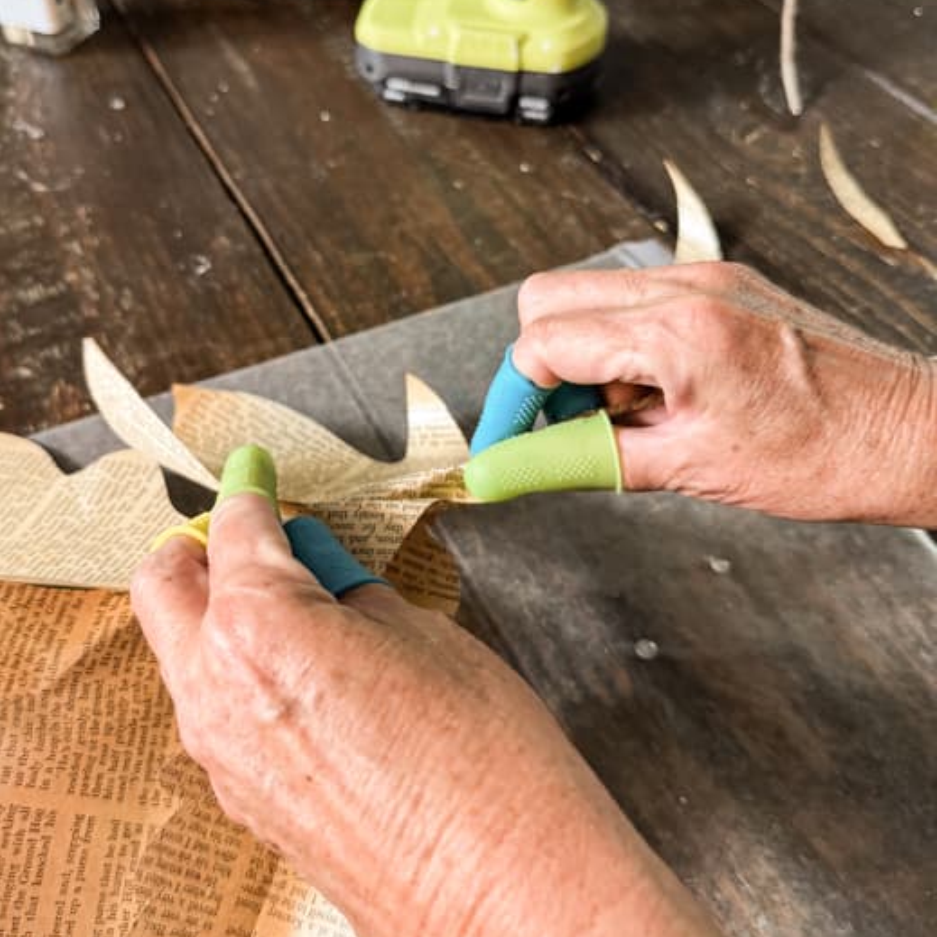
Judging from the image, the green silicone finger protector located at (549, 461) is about 0.05 m long.
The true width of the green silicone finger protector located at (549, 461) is 0.02 m.
